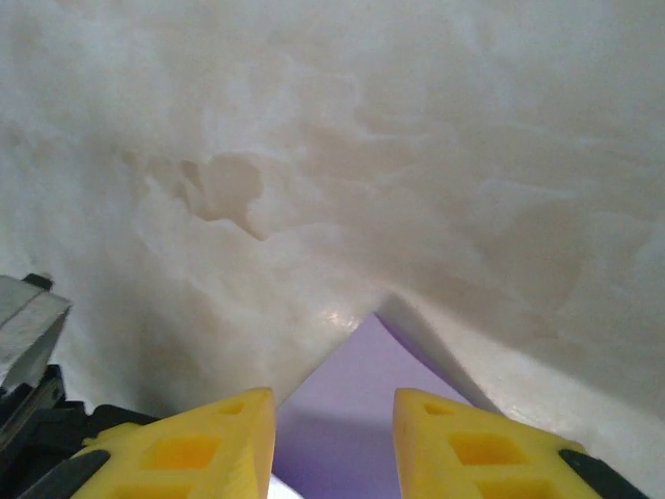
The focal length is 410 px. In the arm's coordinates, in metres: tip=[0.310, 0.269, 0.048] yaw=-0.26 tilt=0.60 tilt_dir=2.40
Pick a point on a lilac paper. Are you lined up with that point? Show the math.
Lilac paper: at (334, 449)
Spot straight below the gripper: (398, 349)
Offset right in the image ≈ -0.022 m
Offset up in the image ≈ -0.042 m
Image right, in the arm's axes = (cos(yaw), sin(yaw)) = (cos(-0.26), sin(-0.26)) = (0.966, -0.257)
Image up, in the arm's axes = (-sin(yaw), cos(yaw)) = (0.257, 0.966)
Move = offset right × image right + offset up × image up = -0.022 × (0.966, -0.257) + (-0.042) × (0.257, 0.966) = (-0.032, -0.035) m
New position = tip + move = (0.310, 0.269) + (-0.032, -0.035) = (0.278, 0.234) m
Length of the move = √((-0.032)² + (-0.035)²) = 0.047 m
Lined up (within 0.02 m)? 0.047 ≥ 0.02, so no
